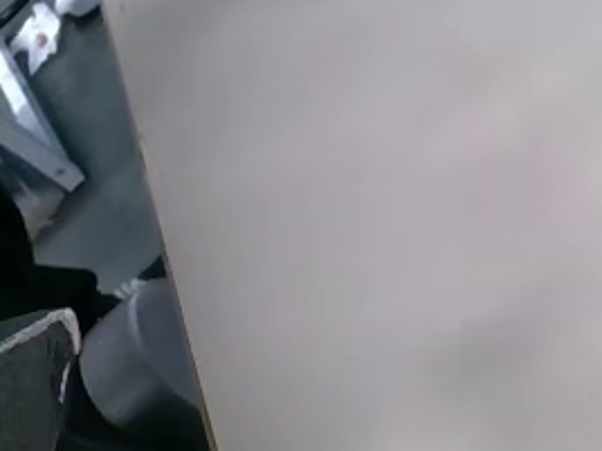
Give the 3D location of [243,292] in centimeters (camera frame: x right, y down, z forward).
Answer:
(-1.6, 1.9, 24.6)

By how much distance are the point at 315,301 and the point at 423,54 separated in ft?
0.261

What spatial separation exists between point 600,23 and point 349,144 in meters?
0.074

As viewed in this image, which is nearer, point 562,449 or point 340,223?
point 562,449

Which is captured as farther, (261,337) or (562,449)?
(261,337)

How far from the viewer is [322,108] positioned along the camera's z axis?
26.7cm

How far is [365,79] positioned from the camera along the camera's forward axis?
0.263 m

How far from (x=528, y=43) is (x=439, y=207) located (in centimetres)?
5.2

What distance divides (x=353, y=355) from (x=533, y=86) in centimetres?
8.3

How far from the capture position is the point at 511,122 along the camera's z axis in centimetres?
22.4

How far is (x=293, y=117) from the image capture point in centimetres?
27.2

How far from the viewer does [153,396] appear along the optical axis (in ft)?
1.249

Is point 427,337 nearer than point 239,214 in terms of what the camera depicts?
Yes

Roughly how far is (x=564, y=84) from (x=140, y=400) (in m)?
0.240

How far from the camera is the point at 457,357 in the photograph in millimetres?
198

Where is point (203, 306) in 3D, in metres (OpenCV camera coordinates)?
(-0.028, 0.023, 0.253)

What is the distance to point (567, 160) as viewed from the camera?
8.23 inches

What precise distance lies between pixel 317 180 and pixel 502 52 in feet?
0.201

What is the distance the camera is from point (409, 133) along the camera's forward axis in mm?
242

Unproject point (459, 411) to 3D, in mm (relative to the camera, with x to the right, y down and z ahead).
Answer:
(34, 41, 191)

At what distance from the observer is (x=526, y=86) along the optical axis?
228 millimetres
